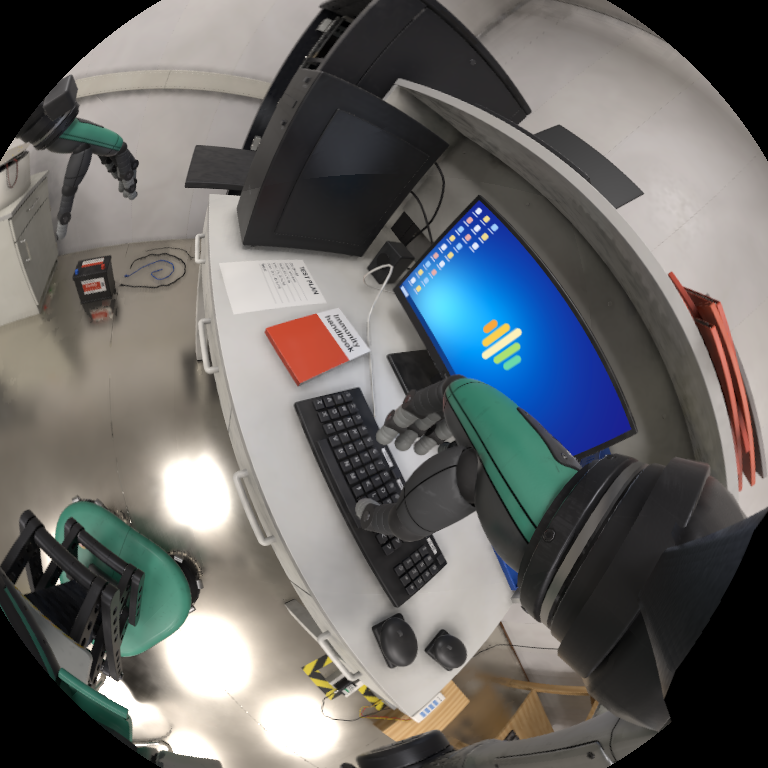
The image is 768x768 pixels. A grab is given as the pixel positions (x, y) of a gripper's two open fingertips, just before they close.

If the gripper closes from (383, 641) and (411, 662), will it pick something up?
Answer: No

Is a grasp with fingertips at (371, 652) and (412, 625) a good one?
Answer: Yes

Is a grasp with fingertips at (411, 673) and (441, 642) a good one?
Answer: No

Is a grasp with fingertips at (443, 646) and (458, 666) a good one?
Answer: No

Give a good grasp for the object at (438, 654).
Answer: [[430, 667], [455, 631]]

